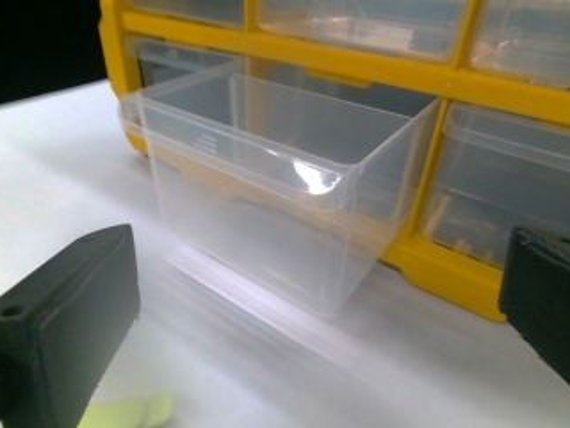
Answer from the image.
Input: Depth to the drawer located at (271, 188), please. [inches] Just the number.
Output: 5.4
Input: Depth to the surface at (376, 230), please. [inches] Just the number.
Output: 7.0
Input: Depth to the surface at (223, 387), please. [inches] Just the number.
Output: 6.6
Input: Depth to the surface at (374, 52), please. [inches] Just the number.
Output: 7.6
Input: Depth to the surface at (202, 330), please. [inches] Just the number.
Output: 7.6
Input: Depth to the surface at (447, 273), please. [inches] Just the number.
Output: 8.1
